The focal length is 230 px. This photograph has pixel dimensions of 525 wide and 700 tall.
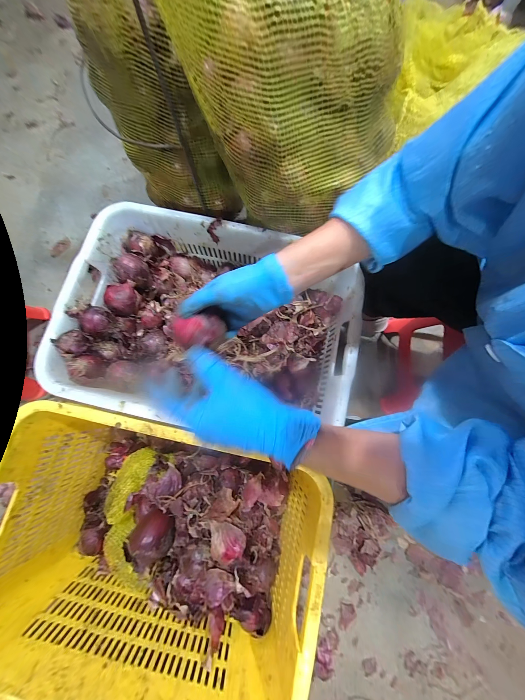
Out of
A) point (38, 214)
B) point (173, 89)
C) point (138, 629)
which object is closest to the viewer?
point (173, 89)

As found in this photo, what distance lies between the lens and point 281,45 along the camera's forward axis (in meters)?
0.288

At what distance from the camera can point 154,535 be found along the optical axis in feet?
1.606

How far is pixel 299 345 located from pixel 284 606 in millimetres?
531

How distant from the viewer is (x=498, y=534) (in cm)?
17.7

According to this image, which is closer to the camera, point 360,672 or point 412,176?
point 412,176

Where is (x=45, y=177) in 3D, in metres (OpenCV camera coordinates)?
(-0.825, -0.653, 0.871)

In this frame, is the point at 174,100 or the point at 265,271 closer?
the point at 265,271

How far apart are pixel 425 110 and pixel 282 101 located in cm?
95.3

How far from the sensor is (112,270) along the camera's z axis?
52.1 cm

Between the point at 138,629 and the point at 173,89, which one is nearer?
the point at 173,89

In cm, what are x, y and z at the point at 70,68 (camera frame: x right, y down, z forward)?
(-80.4, -117.5, 95.9)

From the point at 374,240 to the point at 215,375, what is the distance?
23.6 cm

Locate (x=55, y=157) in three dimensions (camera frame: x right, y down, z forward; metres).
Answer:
(-0.799, -0.740, 0.885)

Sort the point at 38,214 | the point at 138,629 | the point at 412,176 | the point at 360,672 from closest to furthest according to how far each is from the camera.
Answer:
the point at 412,176, the point at 138,629, the point at 360,672, the point at 38,214

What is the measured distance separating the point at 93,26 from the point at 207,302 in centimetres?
49.0

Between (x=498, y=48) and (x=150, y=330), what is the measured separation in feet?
4.962

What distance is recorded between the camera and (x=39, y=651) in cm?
39.6

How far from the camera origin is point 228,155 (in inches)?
15.91

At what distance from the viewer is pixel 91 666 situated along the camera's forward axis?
1.287 feet

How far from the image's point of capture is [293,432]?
0.196 m

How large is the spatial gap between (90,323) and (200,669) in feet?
2.246

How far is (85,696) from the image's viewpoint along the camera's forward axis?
35.9cm
